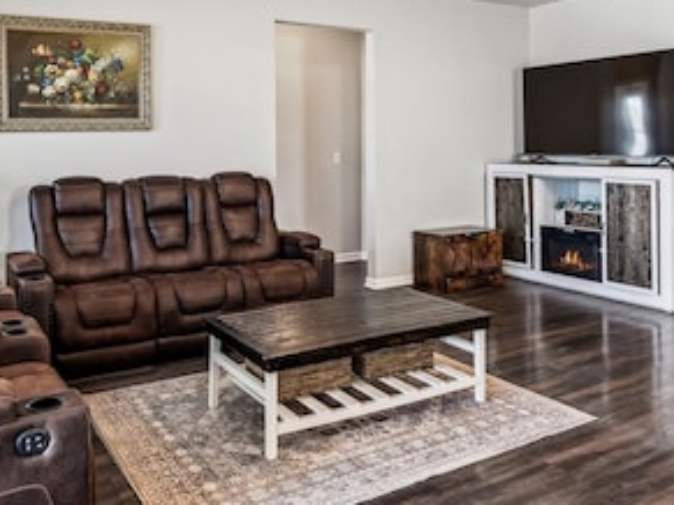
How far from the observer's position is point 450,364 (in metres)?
3.77

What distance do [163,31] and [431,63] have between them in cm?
262

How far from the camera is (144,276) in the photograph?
4.11 m

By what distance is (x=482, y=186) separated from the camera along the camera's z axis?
21.8 ft

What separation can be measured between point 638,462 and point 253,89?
357cm

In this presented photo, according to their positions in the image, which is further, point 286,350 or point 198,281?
point 198,281

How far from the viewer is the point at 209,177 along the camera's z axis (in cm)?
493

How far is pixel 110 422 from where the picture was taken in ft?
10.3

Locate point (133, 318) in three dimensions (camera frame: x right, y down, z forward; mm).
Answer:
(-1182, 367, 3805)

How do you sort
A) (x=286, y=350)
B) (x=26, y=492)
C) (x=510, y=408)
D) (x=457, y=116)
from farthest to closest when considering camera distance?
(x=457, y=116), (x=510, y=408), (x=286, y=350), (x=26, y=492)

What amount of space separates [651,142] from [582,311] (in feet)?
5.09

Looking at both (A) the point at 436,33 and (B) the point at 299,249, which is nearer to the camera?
(B) the point at 299,249

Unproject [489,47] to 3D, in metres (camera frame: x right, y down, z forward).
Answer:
(1.49, -2.04, 6.48)

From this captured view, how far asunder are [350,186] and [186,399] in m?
4.22

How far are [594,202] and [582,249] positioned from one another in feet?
1.48

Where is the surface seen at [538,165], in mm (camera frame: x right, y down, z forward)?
(1838, -831, 6248)

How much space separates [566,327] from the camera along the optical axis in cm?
483

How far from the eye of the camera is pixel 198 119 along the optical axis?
488cm

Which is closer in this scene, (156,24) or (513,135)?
(156,24)

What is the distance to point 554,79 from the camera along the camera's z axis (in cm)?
624

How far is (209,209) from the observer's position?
4594 millimetres

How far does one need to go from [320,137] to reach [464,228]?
179 centimetres

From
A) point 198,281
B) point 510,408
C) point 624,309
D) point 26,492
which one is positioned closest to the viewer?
point 26,492
